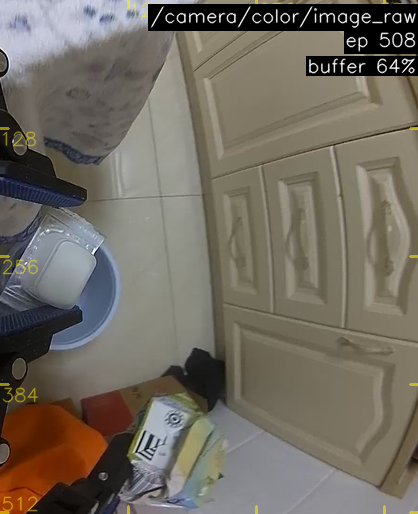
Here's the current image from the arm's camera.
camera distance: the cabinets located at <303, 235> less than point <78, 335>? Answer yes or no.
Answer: No.
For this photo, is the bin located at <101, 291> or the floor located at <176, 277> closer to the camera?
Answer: bin
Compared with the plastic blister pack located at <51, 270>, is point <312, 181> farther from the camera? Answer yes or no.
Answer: Yes.
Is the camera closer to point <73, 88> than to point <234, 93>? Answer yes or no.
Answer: Yes.
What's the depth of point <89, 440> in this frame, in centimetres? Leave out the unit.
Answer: 45.1
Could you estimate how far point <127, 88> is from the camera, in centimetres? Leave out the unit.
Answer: 19.9
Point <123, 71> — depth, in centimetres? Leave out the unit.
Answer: 17.1
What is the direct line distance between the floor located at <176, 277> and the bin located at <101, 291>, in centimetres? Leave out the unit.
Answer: 35.6
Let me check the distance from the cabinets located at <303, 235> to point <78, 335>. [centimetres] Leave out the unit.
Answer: 55.2
